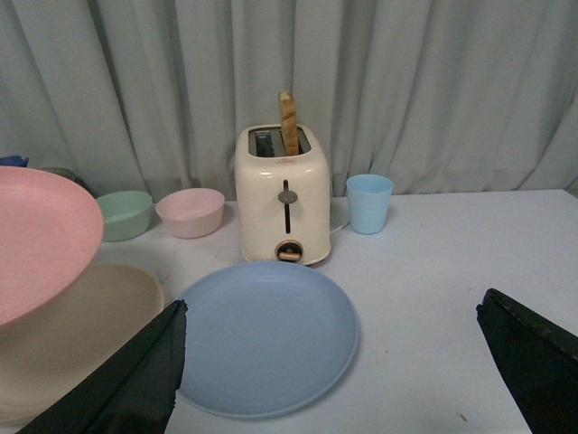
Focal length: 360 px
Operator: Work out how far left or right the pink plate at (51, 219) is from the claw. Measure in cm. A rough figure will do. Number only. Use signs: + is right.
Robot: -26
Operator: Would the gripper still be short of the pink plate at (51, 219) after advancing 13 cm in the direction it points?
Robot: Yep
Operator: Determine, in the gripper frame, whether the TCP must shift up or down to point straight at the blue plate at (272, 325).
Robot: down
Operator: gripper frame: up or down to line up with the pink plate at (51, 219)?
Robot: down
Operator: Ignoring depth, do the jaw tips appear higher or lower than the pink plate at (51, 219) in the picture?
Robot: Lower
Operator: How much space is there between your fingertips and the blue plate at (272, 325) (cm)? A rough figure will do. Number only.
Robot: 36
